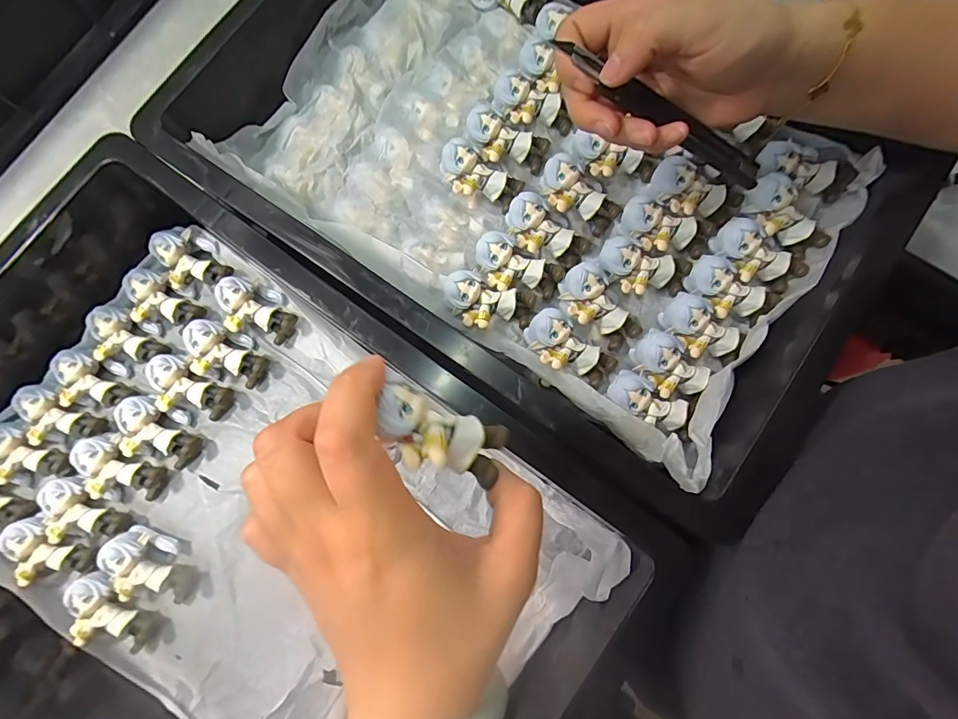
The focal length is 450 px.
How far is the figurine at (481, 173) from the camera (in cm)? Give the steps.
Opposite edges: (443, 147), (514, 198)
True size ≈ 6.4 cm
Apparent size = √((514 - 443)² + (198 - 147)²) = 87 px
Depth = focal length · true size / apparent size = 450 · 6.4 / 87 = 33.1 cm
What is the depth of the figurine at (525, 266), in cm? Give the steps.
Opposite edges: (475, 246), (553, 291)
True size ≈ 6.4 cm
Apparent size = √((553 - 475)² + (291 - 246)²) = 90 px
Depth = focal length · true size / apparent size = 450 · 6.4 / 90 = 32.0 cm
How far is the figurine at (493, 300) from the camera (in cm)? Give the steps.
Opposite edges: (444, 282), (534, 313)
True size ≈ 6.7 cm
Apparent size = √((534 - 444)² + (313 - 282)²) = 95 px
Depth = focal length · true size / apparent size = 450 · 6.7 / 95 = 31.7 cm
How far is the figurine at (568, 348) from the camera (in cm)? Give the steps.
Opposite edges: (531, 319), (601, 381)
True size ≈ 6.4 cm
Apparent size = √((601 - 531)² + (381 - 319)²) = 94 px
Depth = focal length · true size / apparent size = 450 · 6.4 / 94 = 30.6 cm
